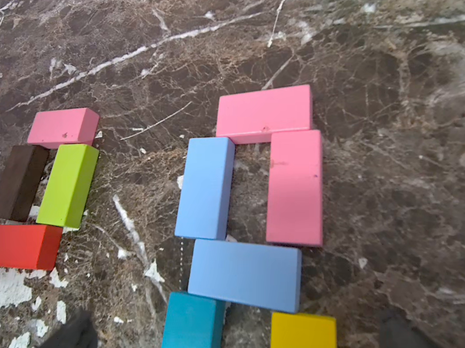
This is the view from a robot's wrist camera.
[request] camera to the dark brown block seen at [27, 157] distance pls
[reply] It's about 0.254 metres away.
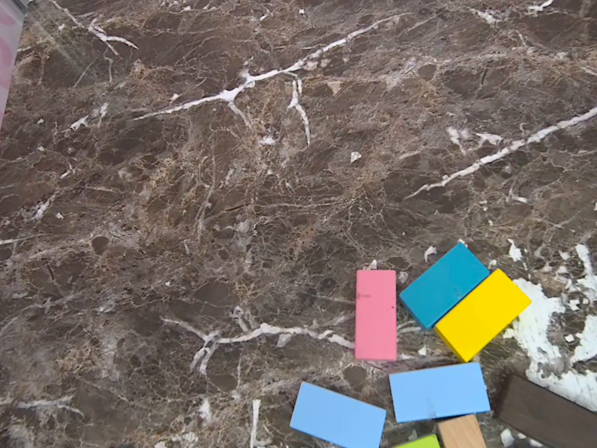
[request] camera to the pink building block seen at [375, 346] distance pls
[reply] It's about 0.282 metres away.
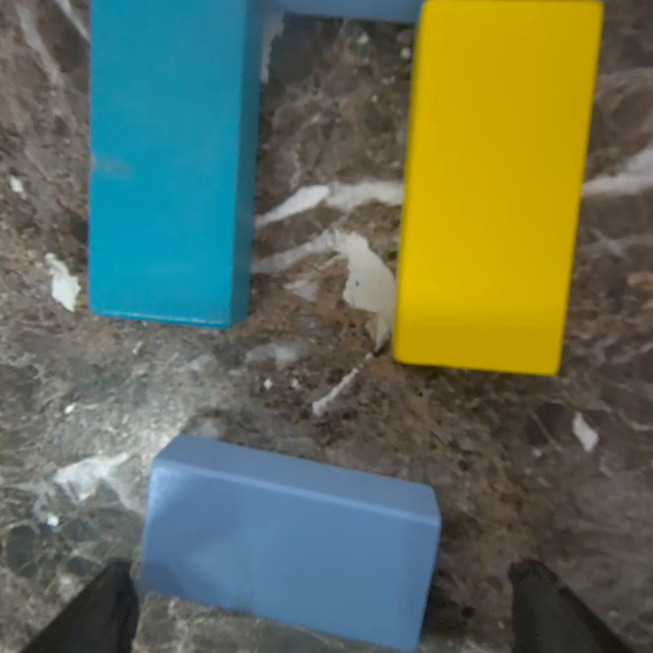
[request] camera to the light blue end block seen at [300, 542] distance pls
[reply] It's about 0.095 metres away.
